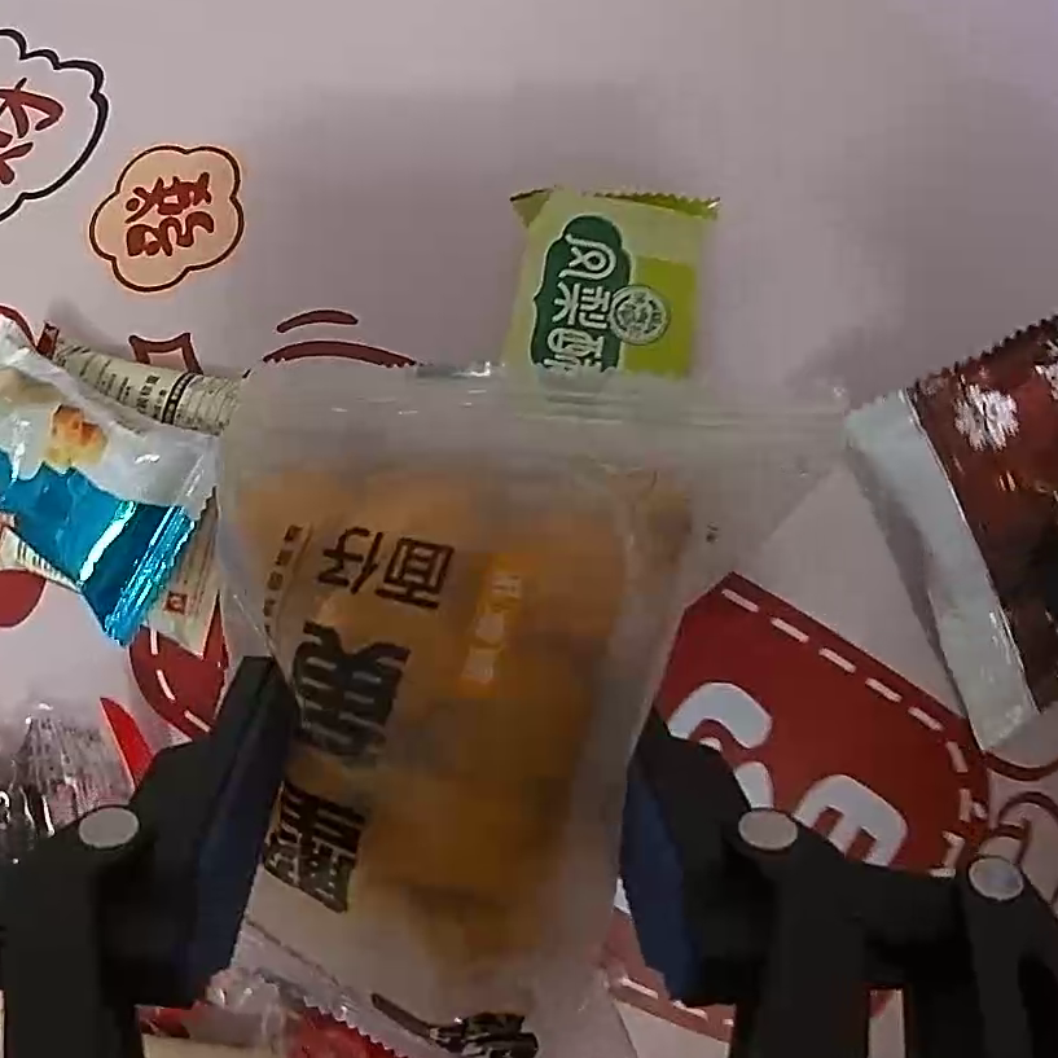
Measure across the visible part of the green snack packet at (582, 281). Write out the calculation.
Real span ≈ 4.0 cm
Edge pixels: (518, 277), (698, 289)
Span in the image = √((698 − 518)² + (289 − 277)²) = 180 px
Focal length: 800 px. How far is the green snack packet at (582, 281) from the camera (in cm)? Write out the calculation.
Depth = focal length × real span / span in the image = 800 × 4.0 / 180 = 17.8 cm
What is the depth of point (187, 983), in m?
0.065
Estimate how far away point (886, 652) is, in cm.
15.2
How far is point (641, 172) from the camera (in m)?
0.190
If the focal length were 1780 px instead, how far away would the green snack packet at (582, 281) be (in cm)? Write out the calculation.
Depth = focal length × real span / span in the image = 1780 × 4.0 / 180 = 39.6 cm
